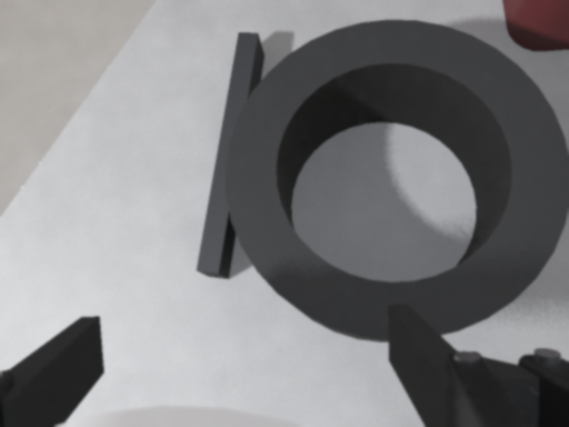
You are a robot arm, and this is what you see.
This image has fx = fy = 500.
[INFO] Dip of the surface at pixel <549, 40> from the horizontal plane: 90°
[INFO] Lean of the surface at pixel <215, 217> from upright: 90°
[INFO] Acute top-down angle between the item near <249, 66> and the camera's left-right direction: 82°
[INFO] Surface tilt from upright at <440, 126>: 0°
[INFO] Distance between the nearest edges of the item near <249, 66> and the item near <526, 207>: 0.2in
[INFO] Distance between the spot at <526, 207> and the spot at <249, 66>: 4.9in
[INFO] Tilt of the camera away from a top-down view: 17°
